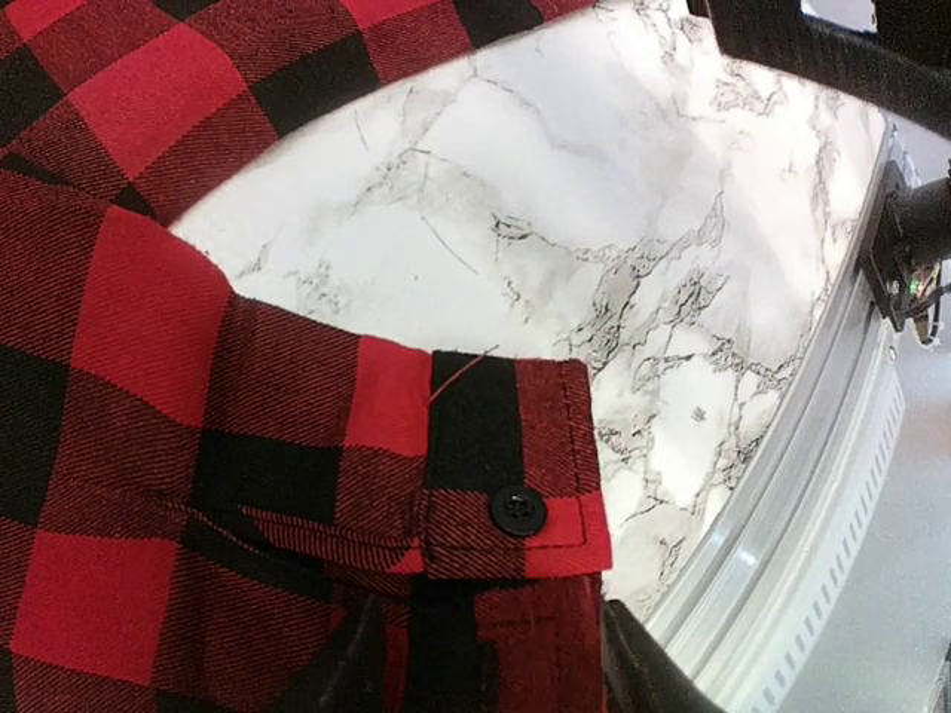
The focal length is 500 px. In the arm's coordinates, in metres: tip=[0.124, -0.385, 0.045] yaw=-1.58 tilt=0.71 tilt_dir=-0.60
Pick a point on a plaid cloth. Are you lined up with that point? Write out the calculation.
Plaid cloth: at (232, 474)
Spot straight below the gripper: (489, 627)
Gap right in the picture ≈ -0.050 m
Gap up in the picture ≈ 0.031 m
Picture right, in the arm's axes = (cos(yaw), sin(yaw)) = (cos(-1.58), sin(-1.58)) = (-0.009, -1.000)
Picture up, in the arm's axes = (-sin(yaw), cos(yaw)) = (1.000, -0.009)
Move = gap right × picture right + gap up × picture up = -0.050 × (-0.009, -1.000) + 0.031 × (1.000, -0.009) = (0.031, 0.050) m
Goal = tip + move = (0.124, -0.385) + (0.031, 0.050) = (0.155, -0.335) m
Length of the move = √(0.031² + 0.050²) = 0.059 m
Lined up (within 0.02 m)? 0.059 ≥ 0.02, so no
